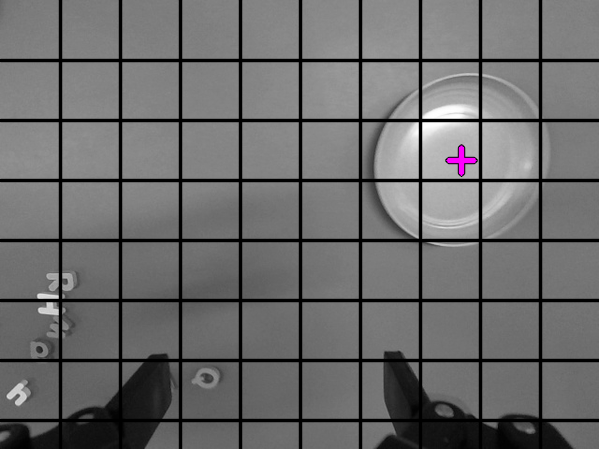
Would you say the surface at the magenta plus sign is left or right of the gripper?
Right
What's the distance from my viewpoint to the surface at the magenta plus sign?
43.4 cm
